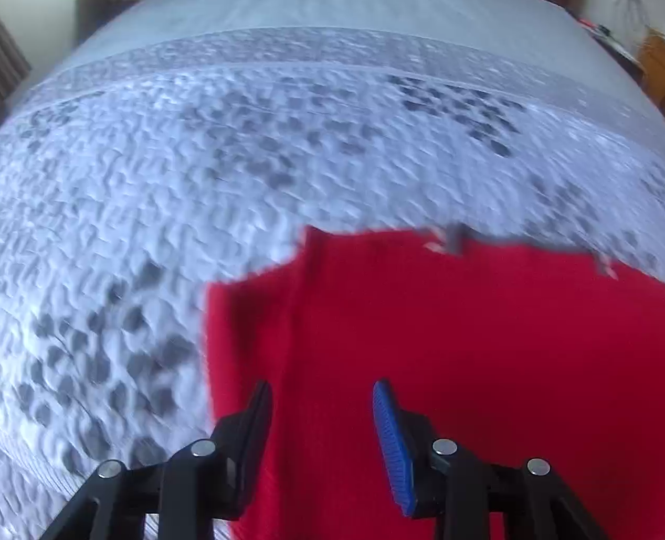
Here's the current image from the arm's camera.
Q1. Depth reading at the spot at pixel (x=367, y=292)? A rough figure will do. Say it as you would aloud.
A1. twenty centimetres

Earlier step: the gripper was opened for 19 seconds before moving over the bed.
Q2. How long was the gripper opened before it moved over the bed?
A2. It was opened for 19 seconds.

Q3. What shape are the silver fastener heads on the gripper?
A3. They are round.

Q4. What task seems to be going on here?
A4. The gripper seems to be handling a piece of clothing laid on a bed, perhaps to fold it or pick it up.

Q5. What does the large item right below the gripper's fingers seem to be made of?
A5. It seems to be made of soft fabric.

